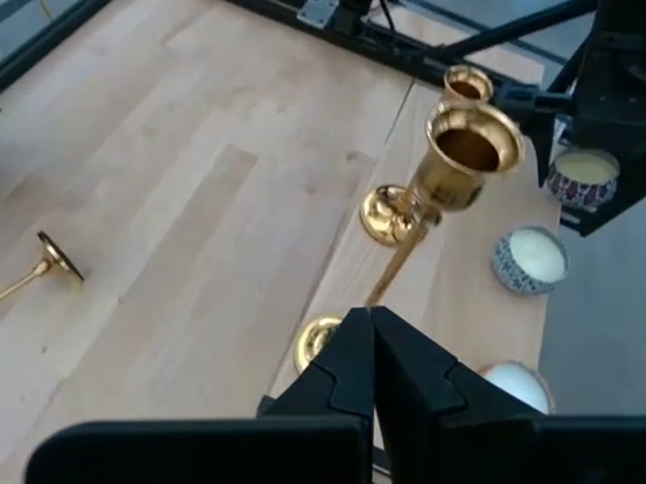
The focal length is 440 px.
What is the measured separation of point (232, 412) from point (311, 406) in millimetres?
420

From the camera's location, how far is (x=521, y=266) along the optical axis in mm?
376

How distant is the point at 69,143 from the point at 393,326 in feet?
1.972

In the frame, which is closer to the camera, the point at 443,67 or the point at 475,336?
the point at 475,336

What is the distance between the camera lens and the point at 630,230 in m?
1.779

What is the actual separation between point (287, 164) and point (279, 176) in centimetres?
2.5

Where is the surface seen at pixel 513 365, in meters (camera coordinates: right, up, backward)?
(0.147, -0.095, -0.333)

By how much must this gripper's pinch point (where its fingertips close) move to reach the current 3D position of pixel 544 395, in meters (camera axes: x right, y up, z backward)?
(0.152, -0.093, -0.207)

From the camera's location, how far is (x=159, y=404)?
1.422 feet

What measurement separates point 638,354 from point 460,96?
165.5 centimetres

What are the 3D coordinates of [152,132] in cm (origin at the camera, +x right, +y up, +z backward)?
(-23.3, 15.0, -59.4)

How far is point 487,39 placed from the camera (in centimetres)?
65.0

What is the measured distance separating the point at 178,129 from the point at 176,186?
9.5 cm

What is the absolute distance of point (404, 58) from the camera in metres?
0.730

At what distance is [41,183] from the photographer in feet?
1.733

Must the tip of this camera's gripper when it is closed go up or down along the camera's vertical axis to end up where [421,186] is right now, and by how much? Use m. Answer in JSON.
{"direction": "up", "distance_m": 0.040}

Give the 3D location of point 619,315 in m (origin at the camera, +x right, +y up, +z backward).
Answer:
(1.079, -0.267, -1.564)

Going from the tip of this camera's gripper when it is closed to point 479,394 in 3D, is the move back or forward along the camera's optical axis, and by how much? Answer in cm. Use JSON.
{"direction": "back", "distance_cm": 4.7}

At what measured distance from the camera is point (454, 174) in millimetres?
137

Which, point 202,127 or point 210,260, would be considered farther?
point 202,127

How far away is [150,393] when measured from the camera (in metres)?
0.437

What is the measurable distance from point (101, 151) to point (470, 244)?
0.471m

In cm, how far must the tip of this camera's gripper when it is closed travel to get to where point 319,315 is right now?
24.6

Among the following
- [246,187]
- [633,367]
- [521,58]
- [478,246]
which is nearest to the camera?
[478,246]

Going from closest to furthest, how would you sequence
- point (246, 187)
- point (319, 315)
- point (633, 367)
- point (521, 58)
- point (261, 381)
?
1. point (319, 315)
2. point (261, 381)
3. point (246, 187)
4. point (521, 58)
5. point (633, 367)

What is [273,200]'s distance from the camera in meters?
0.575
